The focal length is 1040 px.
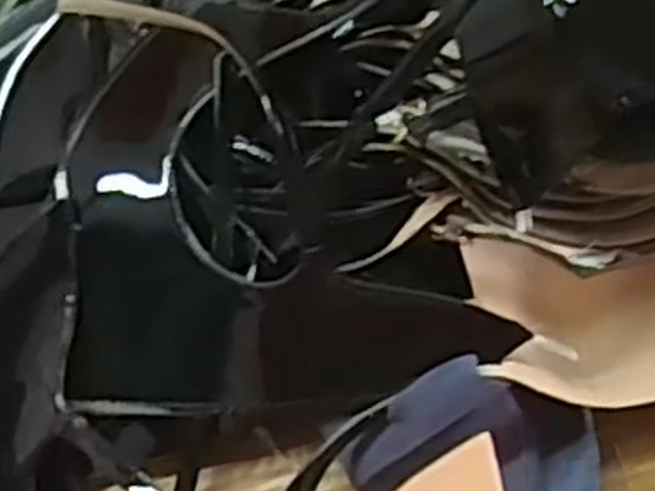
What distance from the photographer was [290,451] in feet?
1.543

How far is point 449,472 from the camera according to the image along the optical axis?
322 mm

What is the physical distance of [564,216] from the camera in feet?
1.377

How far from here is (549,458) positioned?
43.6cm

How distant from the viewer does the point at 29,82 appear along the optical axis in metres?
0.506

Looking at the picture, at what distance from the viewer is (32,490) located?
459mm

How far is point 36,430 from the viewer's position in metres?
0.457

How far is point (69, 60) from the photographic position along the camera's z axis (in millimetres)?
509

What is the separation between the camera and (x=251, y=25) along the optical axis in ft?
1.569
